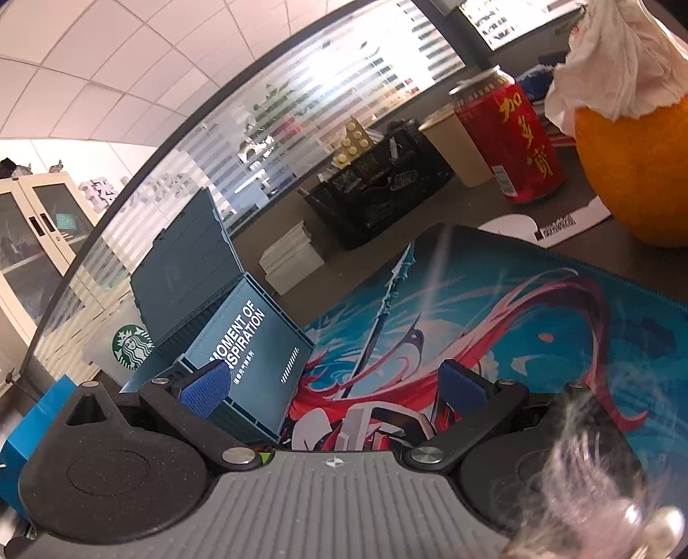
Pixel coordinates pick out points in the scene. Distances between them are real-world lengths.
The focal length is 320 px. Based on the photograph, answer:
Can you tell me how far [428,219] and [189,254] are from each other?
0.283 meters

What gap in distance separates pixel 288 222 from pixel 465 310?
1.357 feet

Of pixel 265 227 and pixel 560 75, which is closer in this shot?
pixel 560 75

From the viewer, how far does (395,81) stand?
19.24 inches

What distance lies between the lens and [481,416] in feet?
0.228

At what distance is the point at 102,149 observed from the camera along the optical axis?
95.72 inches

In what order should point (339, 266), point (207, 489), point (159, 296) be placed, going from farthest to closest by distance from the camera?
point (339, 266), point (159, 296), point (207, 489)

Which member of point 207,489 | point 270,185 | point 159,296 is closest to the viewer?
point 207,489

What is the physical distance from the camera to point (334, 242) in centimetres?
54.7

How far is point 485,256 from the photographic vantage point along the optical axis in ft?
0.758

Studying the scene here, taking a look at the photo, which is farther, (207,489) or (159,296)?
(159,296)

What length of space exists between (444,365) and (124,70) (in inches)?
123.32

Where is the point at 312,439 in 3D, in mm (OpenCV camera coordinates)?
(-13, 105, 201)

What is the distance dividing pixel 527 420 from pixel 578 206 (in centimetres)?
20.0

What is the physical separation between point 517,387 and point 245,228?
0.547 metres

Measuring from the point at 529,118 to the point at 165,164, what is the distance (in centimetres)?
58.4

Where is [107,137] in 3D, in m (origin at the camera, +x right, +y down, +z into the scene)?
(-2.357, -1.554, 2.495)

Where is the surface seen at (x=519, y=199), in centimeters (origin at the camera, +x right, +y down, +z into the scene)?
(16.4, -7.6, 23.9)

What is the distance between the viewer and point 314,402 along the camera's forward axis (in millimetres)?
236

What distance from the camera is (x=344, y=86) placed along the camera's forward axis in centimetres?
49.1

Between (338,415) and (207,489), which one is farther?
(338,415)

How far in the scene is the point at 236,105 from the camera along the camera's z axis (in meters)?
0.493

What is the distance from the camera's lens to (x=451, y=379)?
11.4 cm
